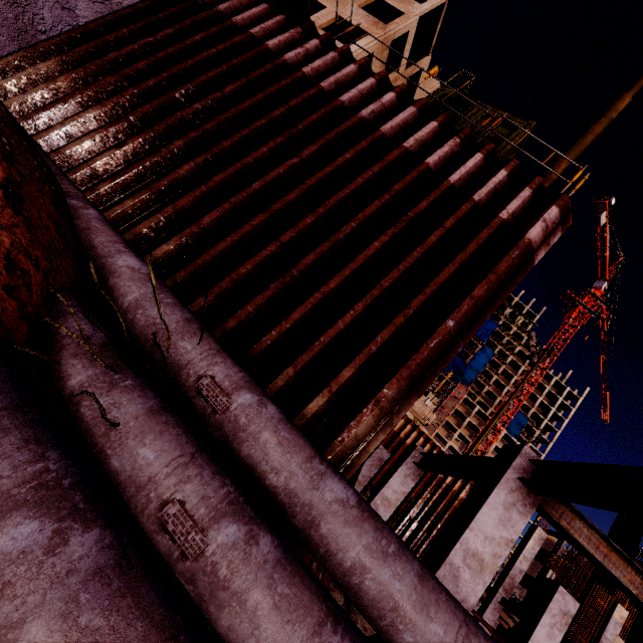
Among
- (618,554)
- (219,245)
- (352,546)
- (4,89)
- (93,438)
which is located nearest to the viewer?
(93,438)

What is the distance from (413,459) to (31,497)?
9727 mm

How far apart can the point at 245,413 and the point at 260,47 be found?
22.6 feet

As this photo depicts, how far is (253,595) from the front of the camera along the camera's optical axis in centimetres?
212

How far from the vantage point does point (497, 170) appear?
5.46 metres

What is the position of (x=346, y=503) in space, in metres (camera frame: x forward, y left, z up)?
(2.90, -0.22, -1.65)

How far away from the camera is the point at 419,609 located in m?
2.62

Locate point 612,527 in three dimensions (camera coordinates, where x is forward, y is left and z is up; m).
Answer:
(36.66, -33.16, -23.54)

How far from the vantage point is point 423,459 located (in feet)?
30.9

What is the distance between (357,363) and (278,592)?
95.1 inches

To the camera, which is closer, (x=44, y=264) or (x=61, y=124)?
(x=44, y=264)

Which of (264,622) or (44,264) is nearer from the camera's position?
(264,622)

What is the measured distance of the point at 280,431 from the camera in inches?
122

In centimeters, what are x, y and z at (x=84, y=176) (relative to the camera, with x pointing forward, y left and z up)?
(491, 362, 222)

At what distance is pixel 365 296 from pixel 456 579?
4.09 metres

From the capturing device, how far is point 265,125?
5492 millimetres

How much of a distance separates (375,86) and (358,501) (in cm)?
686

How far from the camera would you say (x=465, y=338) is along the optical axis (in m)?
4.56

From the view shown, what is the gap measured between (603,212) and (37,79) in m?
98.1

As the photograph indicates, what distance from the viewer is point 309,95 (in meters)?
5.79

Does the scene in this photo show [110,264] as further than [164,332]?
Yes

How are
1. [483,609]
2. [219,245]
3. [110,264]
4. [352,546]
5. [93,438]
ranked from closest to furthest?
[93,438], [352,546], [110,264], [219,245], [483,609]

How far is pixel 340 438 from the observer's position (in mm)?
3732
